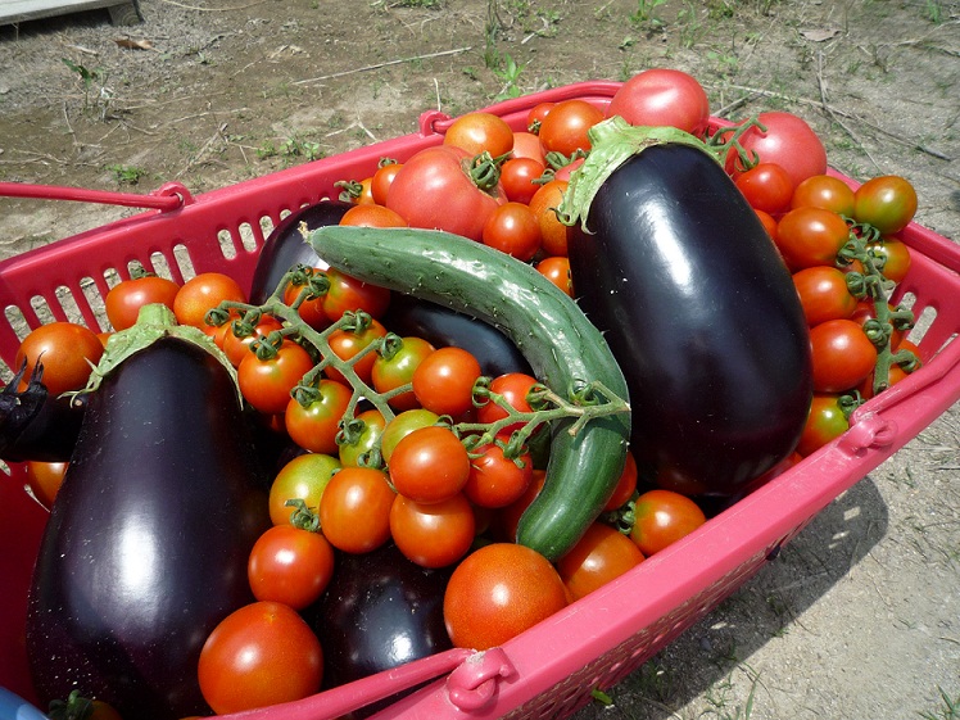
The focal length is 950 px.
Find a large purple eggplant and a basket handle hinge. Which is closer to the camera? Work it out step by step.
Large purple eggplant: at (692, 316), depth ≈ 37.7 cm
Basket handle hinge: at (479, 679), depth ≈ 29.4 cm
Comparison: 29.4 < 37.7
Closer to the camera: basket handle hinge
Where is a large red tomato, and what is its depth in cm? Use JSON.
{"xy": [443, 193], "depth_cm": 45.0}
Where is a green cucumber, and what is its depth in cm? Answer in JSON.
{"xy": [530, 334], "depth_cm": 39.1}
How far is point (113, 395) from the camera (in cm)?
41.5
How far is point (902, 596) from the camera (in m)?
0.49
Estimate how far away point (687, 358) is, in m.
0.38
